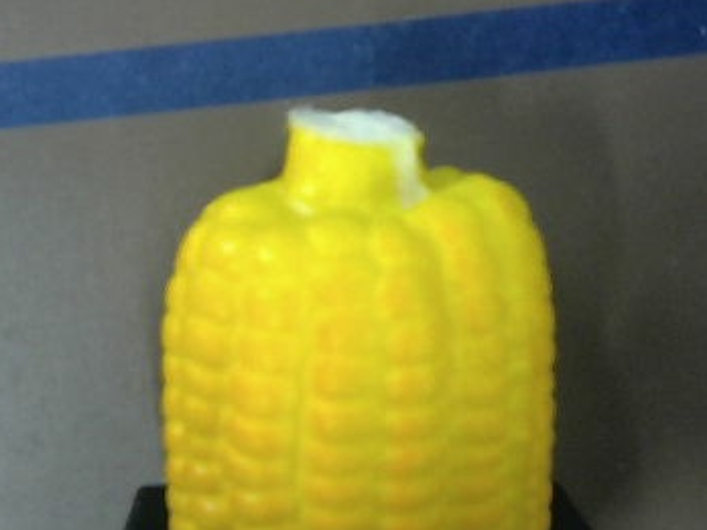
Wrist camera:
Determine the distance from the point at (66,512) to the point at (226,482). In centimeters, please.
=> 5.5 cm
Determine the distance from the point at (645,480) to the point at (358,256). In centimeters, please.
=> 8.2 cm
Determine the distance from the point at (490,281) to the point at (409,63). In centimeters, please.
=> 4.6 cm
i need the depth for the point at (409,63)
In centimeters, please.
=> 14.4 cm
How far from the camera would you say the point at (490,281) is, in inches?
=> 4.4 in
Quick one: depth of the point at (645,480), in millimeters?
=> 164 mm
